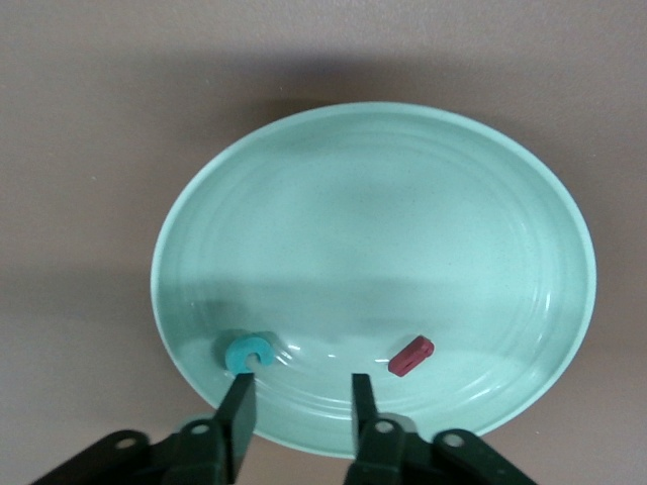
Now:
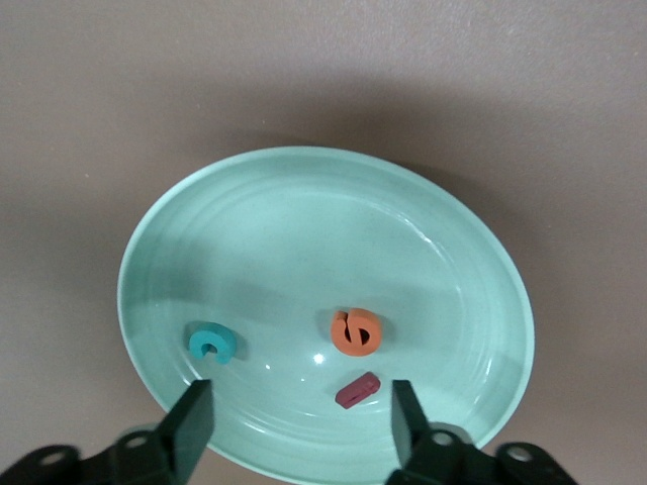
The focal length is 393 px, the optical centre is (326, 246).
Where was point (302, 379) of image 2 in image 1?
[350, 356]
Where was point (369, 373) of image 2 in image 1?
[420, 337]
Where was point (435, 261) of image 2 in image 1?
[479, 210]
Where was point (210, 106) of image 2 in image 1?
[221, 80]
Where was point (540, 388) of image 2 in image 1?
[592, 324]
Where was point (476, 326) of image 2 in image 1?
[527, 271]
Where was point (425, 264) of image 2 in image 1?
[468, 215]
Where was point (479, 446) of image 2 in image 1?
[543, 390]
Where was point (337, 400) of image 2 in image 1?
[390, 370]
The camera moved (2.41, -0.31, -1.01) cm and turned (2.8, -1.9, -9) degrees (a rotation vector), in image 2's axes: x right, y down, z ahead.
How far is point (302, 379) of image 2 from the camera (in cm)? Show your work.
Match in image 1: (350, 356)
Lens distortion: small
Corrected for the turn = (350, 356) rotated by (-2.8, 1.9, 9) degrees = (344, 381)
Shift in x = 344 - 302 = 42 px
Pixels from centre = 344 - 326 = 18 px
Depth = (focal length * move right - pixels from centre * move ahead) / shift = (393 * 2.41 - 18 * (-1.01)) / 42 = (947.13 - (-18.18)) / 42 = 965.31 / 42 = 23.0 cm
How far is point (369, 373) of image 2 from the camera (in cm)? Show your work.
Match in image 1: (420, 337)
Lens distortion: small
Corrected for the turn = (420, 337) rotated by (-2.8, 1.9, 9) degrees = (418, 373)
Shift in x = 418 - 369 = 49 px
Pixels from centre = 418 - 326 = 92 px
Depth = (focal length * move right - pixels from centre * move ahead) / shift = (393 * 2.41 - 92 * (-1.01)) / 49 = (947.13 - (-92.92)) / 49 = 1040.05 / 49 = 21.2 cm
